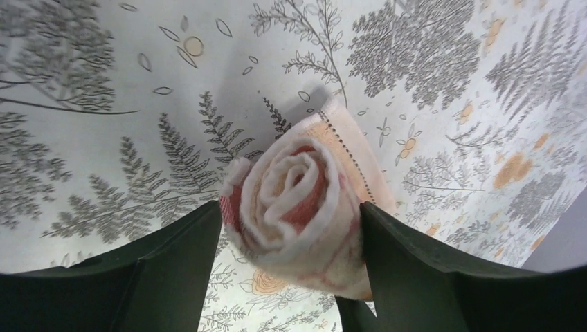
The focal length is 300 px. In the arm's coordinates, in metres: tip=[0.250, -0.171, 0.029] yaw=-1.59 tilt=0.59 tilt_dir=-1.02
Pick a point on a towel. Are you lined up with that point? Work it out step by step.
Towel: at (292, 196)
Going straight down, the gripper lands at: (267, 181)
Offset right in the image ≈ -0.007 m, after correcting for the viewing angle (in raw pixels, the point is right of the landing spot)
Offset up in the image ≈ 0.021 m, after correcting for the viewing angle (in raw pixels, the point is below the landing spot)
Image right, in the arm's axes = (cos(yaw), sin(yaw)) = (cos(-1.59), sin(-1.59)) = (-0.019, -1.000)
Image up, in the arm's axes = (-sin(yaw), cos(yaw)) = (1.000, -0.019)
Move = offset right × image right + offset up × image up = -0.007 × (-0.019, -1.000) + 0.021 × (1.000, -0.019) = (0.021, 0.007) m
New position = tip + move = (0.250, -0.171) + (0.021, 0.007) = (0.271, -0.164) m
Length of the move = √(0.021² + 0.007²) = 0.022 m
Lined up (within 0.02 m)? 0.022 ≥ 0.02, so no
